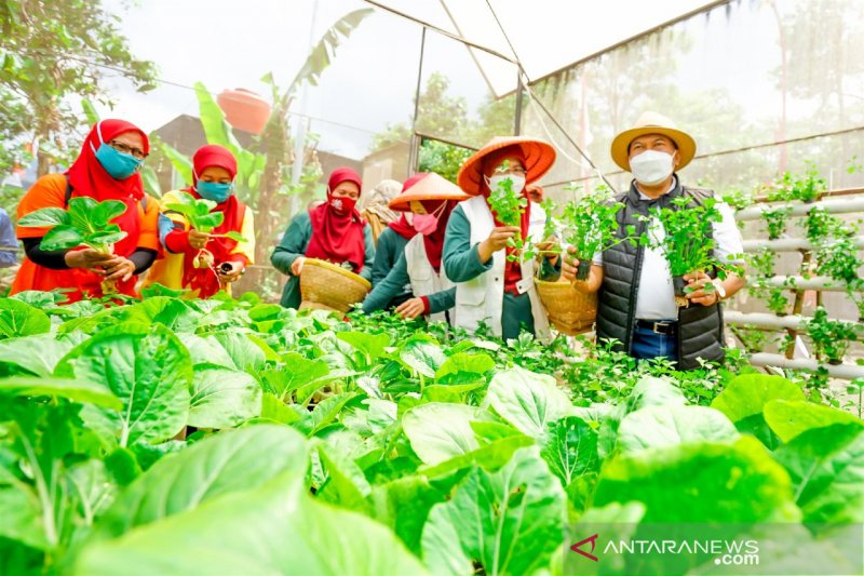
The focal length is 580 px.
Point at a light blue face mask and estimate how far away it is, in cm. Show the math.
Pixel: (116, 159)
Edge pixels: (96, 133), (132, 174)
Size in the image = √((132 − 96)² + (174 − 133)²) = 55 px
True size ≈ 16.0 cm
Depth = focal length × true size / size in the image = 580 × 16.0 / 55 = 168.7 cm
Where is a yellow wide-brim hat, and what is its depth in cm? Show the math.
Pixel: (528, 150)
Edge pixels: (456, 176), (554, 148)
Size in the image = √((554 − 456)² + (176 − 148)²) = 102 px
True size ≈ 33.9 cm
Depth = focal length × true size / size in the image = 580 × 33.9 / 102 = 192.8 cm
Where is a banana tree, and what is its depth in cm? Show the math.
Pixel: (271, 145)
Edge pixels: (247, 285), (355, 11)
Size in the image = √((355 − 247)² + (285 − 11)²) = 295 px
True size ≈ 221.8 cm
Depth = focal length × true size / size in the image = 580 × 221.8 / 295 = 436.1 cm
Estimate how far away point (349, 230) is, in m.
2.423
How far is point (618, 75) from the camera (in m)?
4.266
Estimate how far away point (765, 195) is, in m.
2.639
